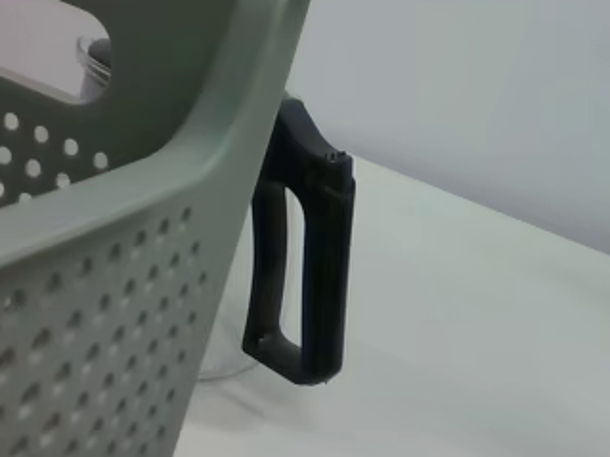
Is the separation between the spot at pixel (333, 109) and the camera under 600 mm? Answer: nope
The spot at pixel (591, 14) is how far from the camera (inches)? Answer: approx. 32.0 in
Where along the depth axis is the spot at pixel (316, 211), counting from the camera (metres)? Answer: approx. 0.440 m
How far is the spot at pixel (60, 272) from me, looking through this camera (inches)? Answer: approx. 7.5 in
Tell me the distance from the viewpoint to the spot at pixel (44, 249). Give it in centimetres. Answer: approx. 16.8 cm
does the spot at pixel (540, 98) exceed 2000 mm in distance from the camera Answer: nope
